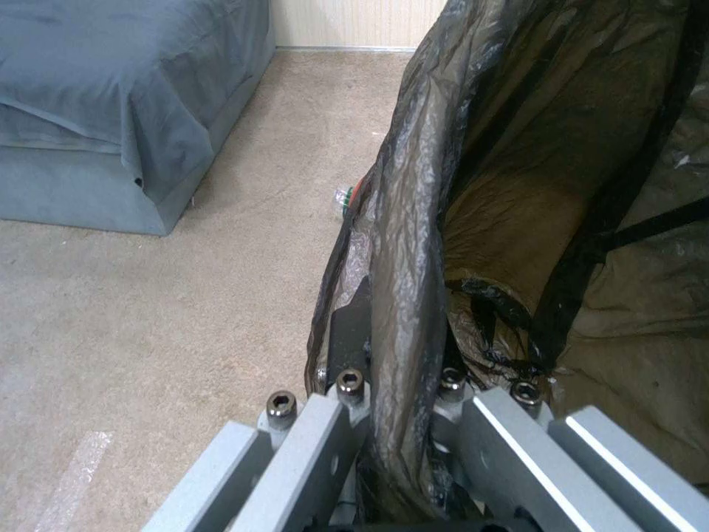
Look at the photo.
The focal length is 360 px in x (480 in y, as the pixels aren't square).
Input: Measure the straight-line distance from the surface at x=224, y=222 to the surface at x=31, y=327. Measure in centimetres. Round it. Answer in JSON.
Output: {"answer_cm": 39}
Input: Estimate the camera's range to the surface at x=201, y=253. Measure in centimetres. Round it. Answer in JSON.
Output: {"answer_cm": 79}
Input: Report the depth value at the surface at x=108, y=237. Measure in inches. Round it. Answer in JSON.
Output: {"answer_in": 32}
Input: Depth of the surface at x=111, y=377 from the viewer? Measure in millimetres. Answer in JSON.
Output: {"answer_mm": 624}
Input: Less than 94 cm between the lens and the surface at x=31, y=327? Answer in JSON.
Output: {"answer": true}
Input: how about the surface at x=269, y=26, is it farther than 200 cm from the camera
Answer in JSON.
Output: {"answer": false}
